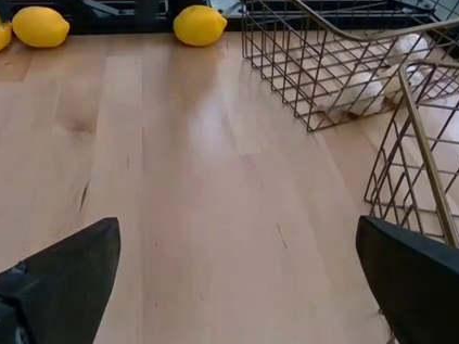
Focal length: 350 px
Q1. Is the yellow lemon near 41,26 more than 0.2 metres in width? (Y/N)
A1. N.

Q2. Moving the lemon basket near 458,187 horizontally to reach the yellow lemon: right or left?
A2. Left.

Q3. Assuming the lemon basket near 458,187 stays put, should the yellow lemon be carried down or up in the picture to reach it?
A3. Down.

